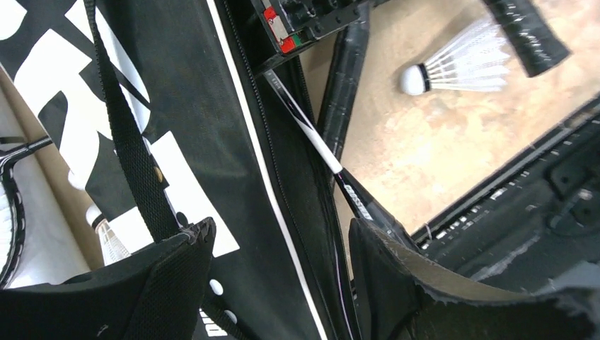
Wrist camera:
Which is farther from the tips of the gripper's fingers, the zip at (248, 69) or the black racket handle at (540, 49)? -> the black racket handle
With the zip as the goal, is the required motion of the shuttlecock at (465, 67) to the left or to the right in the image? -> left
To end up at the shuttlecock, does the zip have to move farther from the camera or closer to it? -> farther
